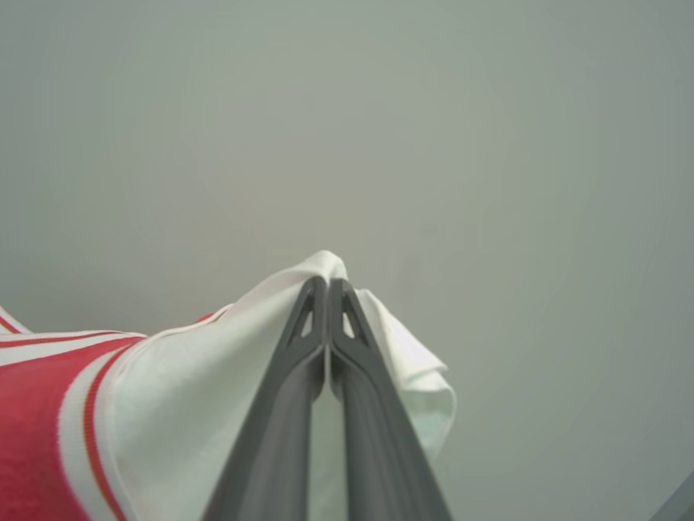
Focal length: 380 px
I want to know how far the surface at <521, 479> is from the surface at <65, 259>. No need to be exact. 62 centimetres.
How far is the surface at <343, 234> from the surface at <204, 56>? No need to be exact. 23 centimetres.
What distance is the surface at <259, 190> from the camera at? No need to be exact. 39 centimetres.
